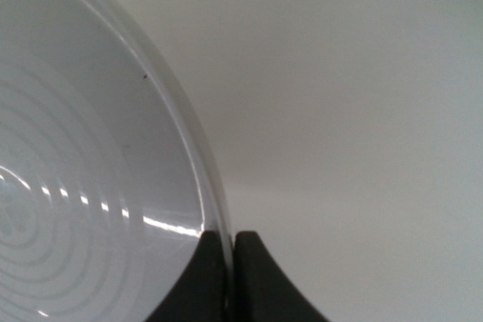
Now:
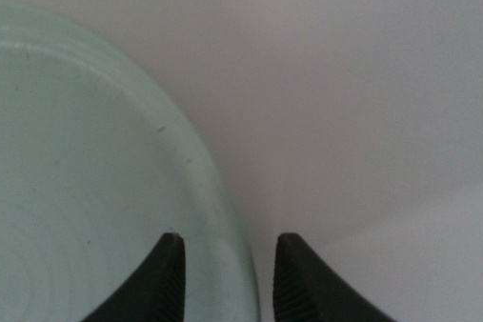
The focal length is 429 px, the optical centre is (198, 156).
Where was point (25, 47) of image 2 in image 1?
out of view
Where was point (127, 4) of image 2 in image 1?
out of view
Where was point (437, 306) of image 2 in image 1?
out of view
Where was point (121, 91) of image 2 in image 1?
out of view
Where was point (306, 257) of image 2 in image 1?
on the gripper
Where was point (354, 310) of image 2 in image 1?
on the gripper
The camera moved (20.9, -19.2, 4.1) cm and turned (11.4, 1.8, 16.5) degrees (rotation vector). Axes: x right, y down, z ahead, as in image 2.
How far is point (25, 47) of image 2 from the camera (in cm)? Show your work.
In image 1: out of view, so can't triangulate
Estimated depth: about 14.5 cm
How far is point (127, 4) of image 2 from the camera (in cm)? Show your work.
In image 1: out of view, so can't triangulate
Estimated depth: about 14.4 cm
